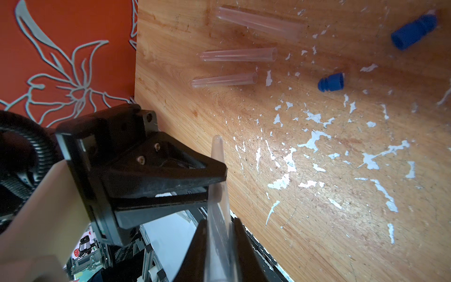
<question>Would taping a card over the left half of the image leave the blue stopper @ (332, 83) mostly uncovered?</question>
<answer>yes</answer>
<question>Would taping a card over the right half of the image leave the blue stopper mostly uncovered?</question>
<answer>no</answer>
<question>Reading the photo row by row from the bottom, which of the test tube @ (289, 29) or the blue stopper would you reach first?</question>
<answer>the blue stopper</answer>
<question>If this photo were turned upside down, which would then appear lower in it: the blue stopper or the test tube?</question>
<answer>the test tube</answer>
